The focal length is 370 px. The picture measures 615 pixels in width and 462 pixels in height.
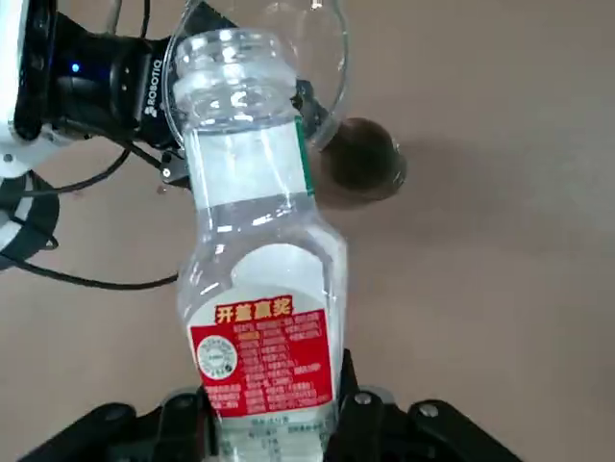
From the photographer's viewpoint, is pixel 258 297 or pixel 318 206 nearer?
pixel 258 297

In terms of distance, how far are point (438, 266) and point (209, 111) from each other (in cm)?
46.6

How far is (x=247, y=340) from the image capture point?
108 mm

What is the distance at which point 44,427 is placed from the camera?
32.38 inches

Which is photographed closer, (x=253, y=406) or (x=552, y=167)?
(x=253, y=406)

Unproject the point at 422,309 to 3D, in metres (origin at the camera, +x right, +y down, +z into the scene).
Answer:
(0.162, 0.109, 0.529)

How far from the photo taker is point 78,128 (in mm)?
269

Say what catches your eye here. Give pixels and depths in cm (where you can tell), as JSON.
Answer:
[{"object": "drink", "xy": [258, 290], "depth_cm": 10.7}, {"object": "clear funnel", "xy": [306, 58]}]

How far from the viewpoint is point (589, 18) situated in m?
0.452

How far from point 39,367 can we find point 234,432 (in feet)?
3.108

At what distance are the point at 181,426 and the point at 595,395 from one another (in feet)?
1.812

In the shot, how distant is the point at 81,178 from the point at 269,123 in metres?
0.796

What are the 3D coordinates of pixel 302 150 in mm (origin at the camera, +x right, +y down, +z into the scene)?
(-2, -26, 120)

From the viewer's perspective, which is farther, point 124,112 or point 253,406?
point 124,112

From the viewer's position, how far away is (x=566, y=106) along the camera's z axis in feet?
1.514

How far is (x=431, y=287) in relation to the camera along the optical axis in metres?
0.524

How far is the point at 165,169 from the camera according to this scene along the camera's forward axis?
271 mm

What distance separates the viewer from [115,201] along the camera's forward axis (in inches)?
28.76
